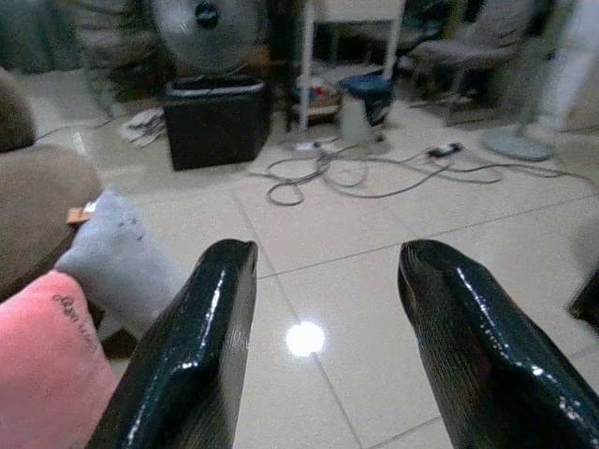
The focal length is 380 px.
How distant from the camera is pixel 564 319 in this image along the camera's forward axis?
1047 millimetres

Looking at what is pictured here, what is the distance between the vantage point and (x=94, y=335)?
75.8 cm

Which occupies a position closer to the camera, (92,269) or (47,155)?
(92,269)

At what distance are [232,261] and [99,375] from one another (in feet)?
2.715

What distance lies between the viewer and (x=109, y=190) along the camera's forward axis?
35.59 inches

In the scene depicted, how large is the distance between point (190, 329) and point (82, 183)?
3.277ft

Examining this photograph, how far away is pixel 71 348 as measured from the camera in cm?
67.5

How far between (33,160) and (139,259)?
0.399 meters

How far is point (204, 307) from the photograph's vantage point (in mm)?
66

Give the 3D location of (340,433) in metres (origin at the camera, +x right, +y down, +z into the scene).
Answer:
(0.088, 0.441, 0.788)

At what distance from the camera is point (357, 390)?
863 mm

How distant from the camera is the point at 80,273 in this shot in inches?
28.11

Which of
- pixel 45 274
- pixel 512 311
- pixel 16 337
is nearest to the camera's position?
pixel 512 311

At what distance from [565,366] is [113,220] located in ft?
2.894

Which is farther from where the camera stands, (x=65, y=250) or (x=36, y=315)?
(x=65, y=250)

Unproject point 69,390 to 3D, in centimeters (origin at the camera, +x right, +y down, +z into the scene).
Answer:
(-39.7, 29.7, 66.8)

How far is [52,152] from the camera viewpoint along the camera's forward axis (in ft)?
3.298

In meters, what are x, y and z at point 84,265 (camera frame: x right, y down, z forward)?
(-0.401, 0.085, 0.721)

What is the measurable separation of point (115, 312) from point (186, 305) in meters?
0.811

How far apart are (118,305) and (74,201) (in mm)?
265

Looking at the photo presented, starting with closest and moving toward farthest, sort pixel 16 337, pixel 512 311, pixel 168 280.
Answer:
pixel 512 311 → pixel 16 337 → pixel 168 280

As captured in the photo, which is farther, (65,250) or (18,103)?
(18,103)

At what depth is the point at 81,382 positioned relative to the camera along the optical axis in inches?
27.35
